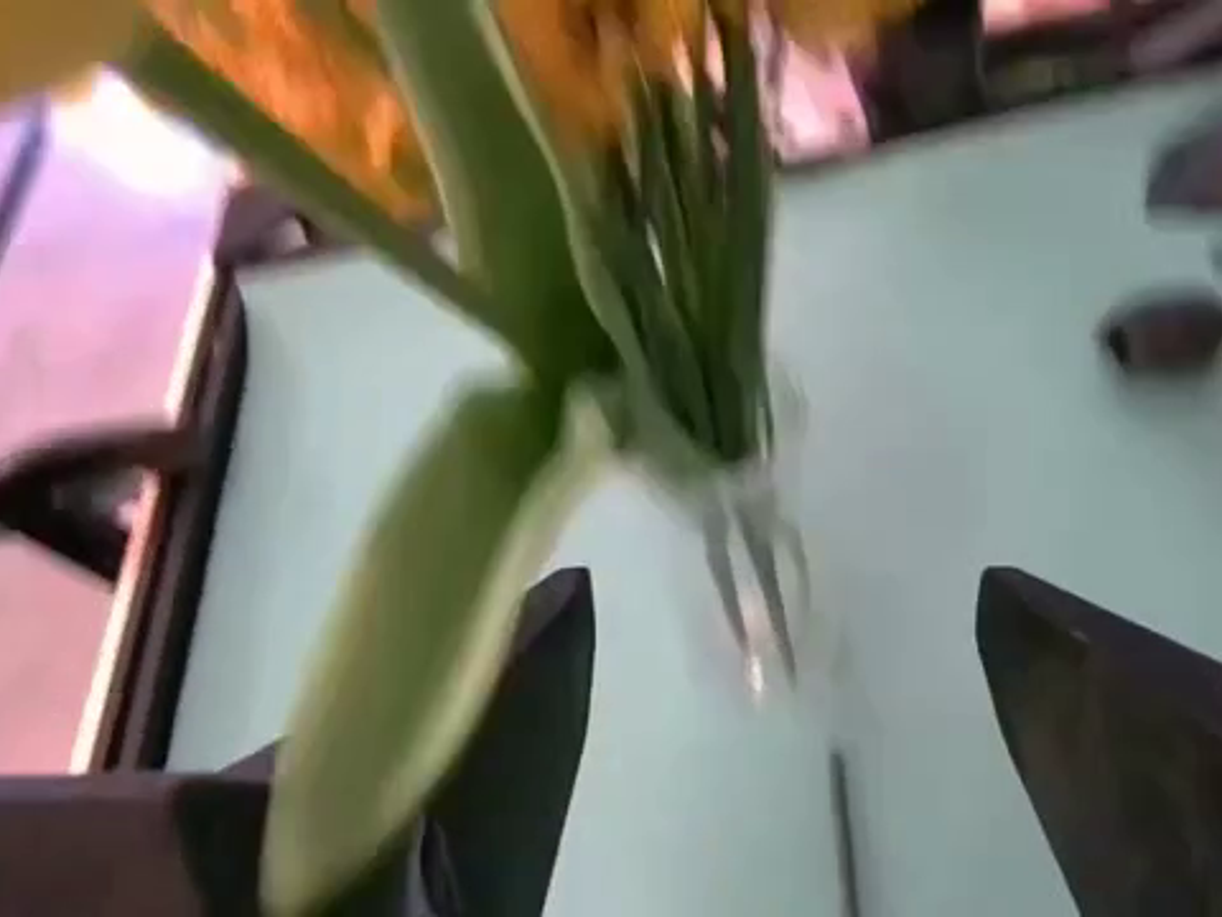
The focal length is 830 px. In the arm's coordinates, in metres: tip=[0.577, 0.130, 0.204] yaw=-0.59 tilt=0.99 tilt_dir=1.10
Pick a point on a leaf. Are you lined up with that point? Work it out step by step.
Leaf: at (365, 778)
Spot straight below the gripper: (848, 870)
Error right in the image ≈ -0.025 m
Error up in the image ≈ -0.033 m (measured in the arm's xy plane; from this camera angle, the point appears above the landing spot)
Image right, in the arm's axes = (cos(yaw), sin(yaw)) = (cos(-0.59), sin(-0.59)) = (0.831, -0.556)
Image up, in the arm's axes = (-sin(yaw), cos(yaw)) = (0.556, 0.831)
Move = error right · image right + error up · image up = -0.025 · (0.831, -0.556) + (-0.033) · (0.556, 0.831) = (-0.039, -0.014) m
Goal = tip + move = (0.577, 0.130) + (-0.039, -0.014) = (0.538, 0.116) m
Length of the move = √((-0.039)² + (-0.014)²) = 0.041 m
Lined up (within 0.02 m)? 0.041 ≥ 0.02, so no
